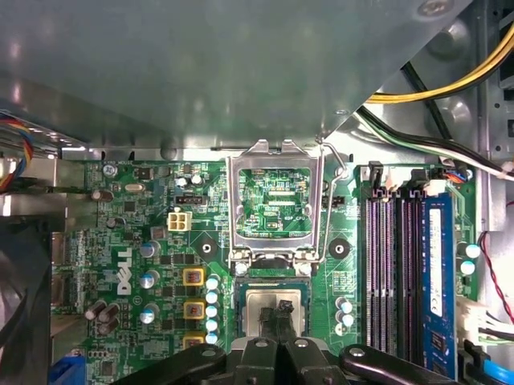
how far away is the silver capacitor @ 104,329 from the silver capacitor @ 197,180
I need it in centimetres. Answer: 9.2
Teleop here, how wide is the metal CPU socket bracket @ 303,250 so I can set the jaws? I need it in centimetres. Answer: 4.9
